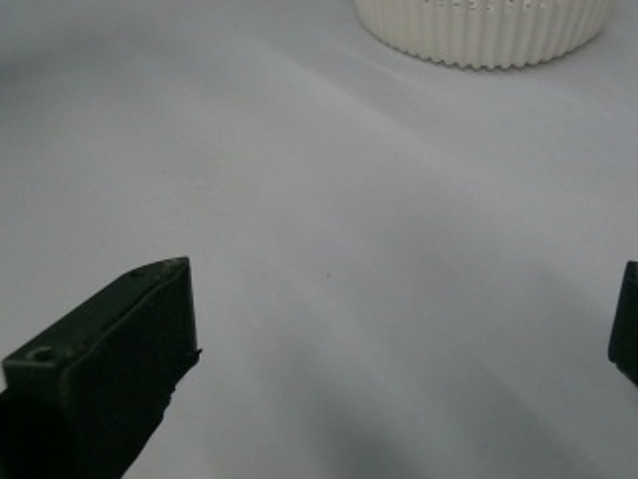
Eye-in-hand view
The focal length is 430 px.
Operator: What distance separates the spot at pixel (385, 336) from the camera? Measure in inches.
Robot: around 5.4 inches
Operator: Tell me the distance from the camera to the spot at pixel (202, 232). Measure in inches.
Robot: around 7.2 inches
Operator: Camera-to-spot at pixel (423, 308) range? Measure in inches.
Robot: around 5.5 inches
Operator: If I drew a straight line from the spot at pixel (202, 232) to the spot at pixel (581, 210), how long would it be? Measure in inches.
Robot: around 5.8 inches
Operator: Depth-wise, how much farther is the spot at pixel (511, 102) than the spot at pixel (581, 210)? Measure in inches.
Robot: around 1.8 inches
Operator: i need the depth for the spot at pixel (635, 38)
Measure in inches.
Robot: around 8.3 inches
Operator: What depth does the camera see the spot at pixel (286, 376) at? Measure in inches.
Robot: around 5.4 inches
